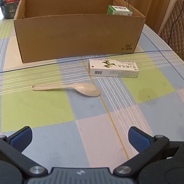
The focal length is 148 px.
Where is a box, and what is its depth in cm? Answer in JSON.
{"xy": [77, 45], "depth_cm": 36.9}
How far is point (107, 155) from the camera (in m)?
0.241
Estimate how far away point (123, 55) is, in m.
0.427
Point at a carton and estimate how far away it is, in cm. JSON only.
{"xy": [113, 68], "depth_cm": 34.9}
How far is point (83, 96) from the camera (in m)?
0.320
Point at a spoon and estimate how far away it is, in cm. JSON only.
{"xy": [73, 86], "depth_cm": 31.5}
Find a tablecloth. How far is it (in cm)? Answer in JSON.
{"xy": [36, 108], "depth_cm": 29.1}
